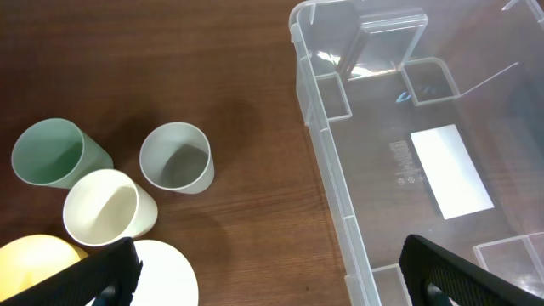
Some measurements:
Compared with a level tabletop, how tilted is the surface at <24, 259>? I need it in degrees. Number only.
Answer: 67
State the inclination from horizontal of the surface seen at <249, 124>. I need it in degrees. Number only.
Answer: 0
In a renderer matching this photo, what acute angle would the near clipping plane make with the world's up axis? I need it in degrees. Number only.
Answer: 71
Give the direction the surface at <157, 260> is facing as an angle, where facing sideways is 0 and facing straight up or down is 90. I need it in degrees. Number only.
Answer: 42
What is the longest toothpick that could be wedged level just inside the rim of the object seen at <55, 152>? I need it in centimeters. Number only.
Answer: 7.4
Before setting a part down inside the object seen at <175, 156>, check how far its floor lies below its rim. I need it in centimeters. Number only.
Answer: 8.2
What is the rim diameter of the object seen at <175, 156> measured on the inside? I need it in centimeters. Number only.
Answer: 7.2
